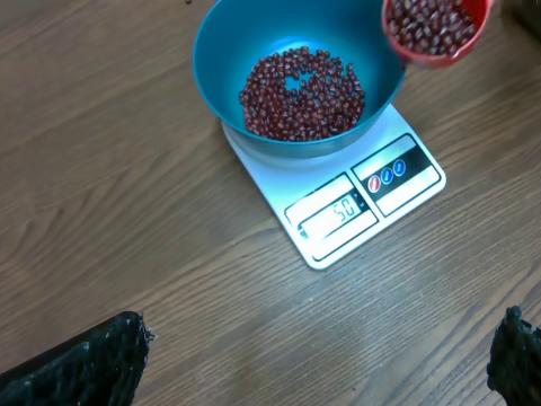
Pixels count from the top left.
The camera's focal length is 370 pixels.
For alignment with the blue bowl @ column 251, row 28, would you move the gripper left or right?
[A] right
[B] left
[B] left
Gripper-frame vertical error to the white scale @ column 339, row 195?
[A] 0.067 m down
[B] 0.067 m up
[A] 0.067 m down
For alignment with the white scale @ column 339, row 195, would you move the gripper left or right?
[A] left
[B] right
[B] right
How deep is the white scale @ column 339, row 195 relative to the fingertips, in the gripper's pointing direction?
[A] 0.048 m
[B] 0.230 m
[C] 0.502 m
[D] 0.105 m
[B] 0.230 m
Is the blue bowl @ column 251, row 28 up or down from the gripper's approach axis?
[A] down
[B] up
[B] up
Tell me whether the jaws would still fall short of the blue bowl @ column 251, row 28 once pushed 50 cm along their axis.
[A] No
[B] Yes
[A] No
